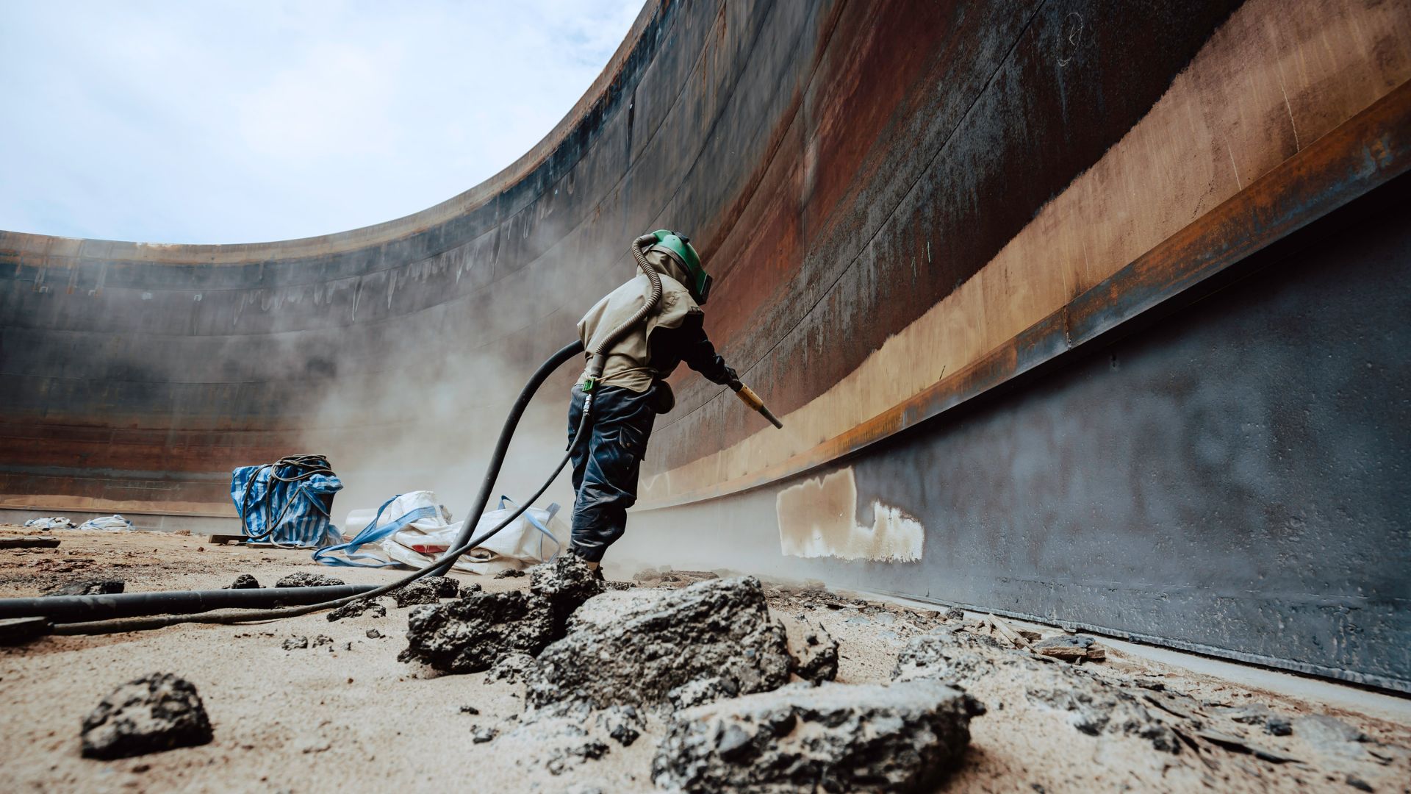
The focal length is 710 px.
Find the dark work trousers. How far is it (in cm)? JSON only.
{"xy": [607, 465], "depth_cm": 316.0}
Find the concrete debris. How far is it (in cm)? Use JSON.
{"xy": [662, 645], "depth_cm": 177.9}
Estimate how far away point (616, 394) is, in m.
3.25
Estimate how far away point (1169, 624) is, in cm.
217.2
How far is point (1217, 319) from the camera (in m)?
2.08
